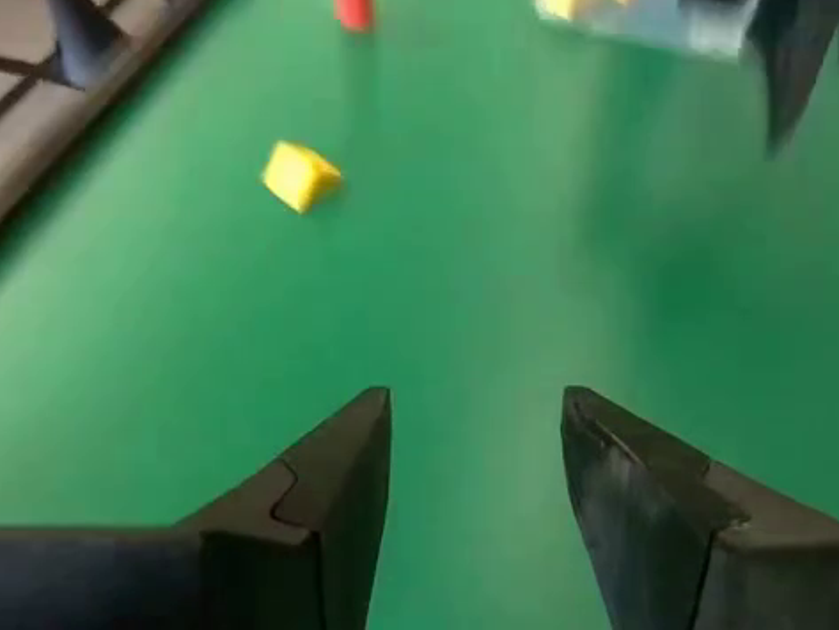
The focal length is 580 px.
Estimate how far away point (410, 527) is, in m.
0.263
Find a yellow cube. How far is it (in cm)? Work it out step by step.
Pixel: (302, 174)
Opposite edges: (270, 157), (329, 196)
Span in the image = √((329 - 270)² + (196 - 157)²) = 71 px
True span ≈ 4.6 cm
Depth = focal length × true span / span in the image = 580 × 4.6 / 71 = 37.6 cm
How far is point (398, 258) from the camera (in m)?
0.343
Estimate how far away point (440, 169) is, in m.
0.381
